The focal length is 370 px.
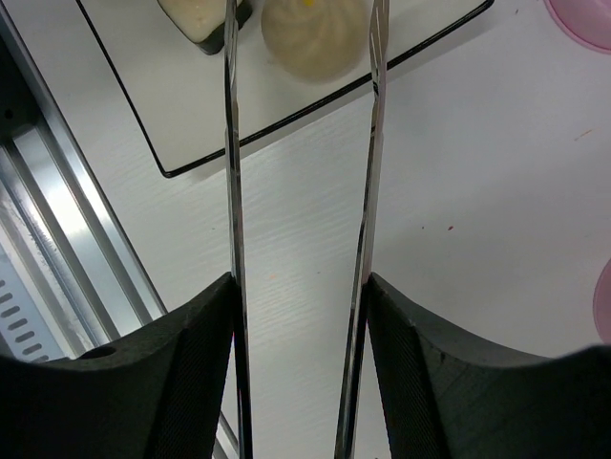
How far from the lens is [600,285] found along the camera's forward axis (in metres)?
0.240

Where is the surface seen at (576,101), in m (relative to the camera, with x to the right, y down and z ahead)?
(0.166, -0.078, 0.225)

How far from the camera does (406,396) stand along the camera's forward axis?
0.091 metres

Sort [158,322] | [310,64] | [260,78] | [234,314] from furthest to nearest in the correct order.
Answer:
[260,78] → [310,64] → [234,314] → [158,322]

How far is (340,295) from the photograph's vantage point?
25.8cm

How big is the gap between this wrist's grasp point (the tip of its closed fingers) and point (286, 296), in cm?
11.7

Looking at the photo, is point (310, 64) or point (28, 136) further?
point (28, 136)

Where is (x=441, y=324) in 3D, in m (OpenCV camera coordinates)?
(0.034, 0.024, 0.093)

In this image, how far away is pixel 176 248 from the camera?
26.5cm

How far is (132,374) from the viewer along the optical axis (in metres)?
0.061

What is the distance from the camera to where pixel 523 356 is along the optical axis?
0.070 meters

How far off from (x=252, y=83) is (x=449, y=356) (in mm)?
207

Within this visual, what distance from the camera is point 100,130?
257 millimetres

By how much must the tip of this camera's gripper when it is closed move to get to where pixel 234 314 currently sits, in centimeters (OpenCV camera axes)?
(-2.5, 1.1, -0.6)

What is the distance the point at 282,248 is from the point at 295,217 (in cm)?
2.3

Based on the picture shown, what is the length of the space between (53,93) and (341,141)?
20.2 cm

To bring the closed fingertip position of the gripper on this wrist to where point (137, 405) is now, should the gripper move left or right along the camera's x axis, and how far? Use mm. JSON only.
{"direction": "left", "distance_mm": 26}

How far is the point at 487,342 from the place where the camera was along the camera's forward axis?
0.082 meters

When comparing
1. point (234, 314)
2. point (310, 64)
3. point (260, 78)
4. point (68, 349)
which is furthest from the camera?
point (68, 349)

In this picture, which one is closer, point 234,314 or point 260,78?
point 234,314

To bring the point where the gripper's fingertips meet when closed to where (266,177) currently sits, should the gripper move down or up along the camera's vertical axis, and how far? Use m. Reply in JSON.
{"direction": "up", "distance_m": 0.056}

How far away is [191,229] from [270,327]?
9.0 cm

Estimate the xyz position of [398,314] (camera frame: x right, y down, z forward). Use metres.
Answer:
(0.025, 0.022, 0.100)

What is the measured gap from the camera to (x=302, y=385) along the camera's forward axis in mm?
272

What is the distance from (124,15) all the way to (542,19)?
0.256 m

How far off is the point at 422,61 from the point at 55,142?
255 millimetres

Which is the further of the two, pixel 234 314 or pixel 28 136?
pixel 28 136
